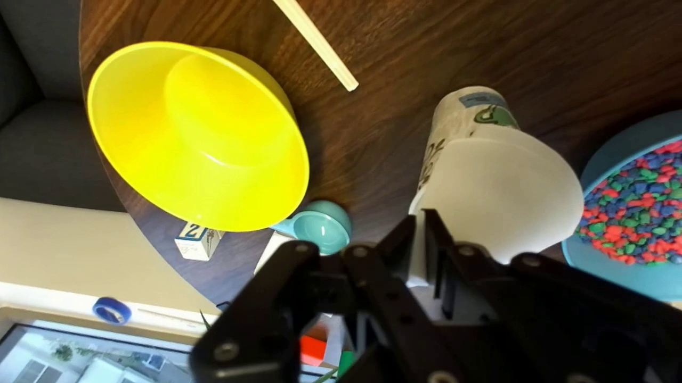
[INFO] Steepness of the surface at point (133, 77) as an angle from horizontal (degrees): 68°
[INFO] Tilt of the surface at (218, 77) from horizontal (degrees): 4°
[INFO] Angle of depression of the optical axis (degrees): 48°
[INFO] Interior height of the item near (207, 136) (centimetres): 6.4 centimetres
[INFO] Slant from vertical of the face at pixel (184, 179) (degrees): 16°
